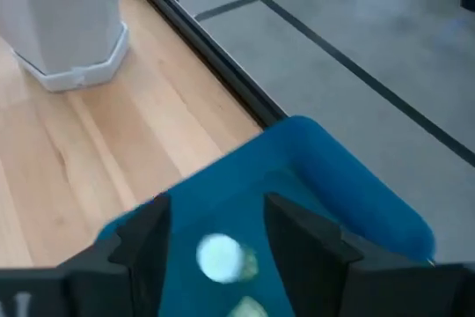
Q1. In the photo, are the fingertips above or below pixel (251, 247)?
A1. Above.

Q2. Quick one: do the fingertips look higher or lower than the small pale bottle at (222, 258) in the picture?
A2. Higher.

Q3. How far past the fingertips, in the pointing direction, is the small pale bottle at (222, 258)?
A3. ~9.0 centimeters.

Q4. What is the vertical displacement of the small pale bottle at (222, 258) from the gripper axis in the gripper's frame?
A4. Down: 9.9 centimeters.

